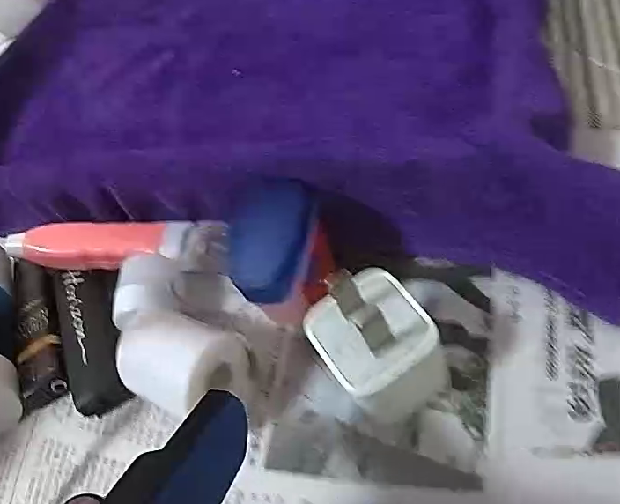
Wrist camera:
Question: Give an estimate of the distance between the purple towel at (290, 80) and the white tape roll at (180, 362).
Answer: roughly 14.1 cm

Question: Give an estimate of the distance between the white plug adapter at (378, 344) and the surface at (18, 414).
Answer: roughly 14.6 cm

Question: Give an estimate of the distance between the surface at (574, 142) and the surface at (92, 25).
Answer: roughly 32.9 cm

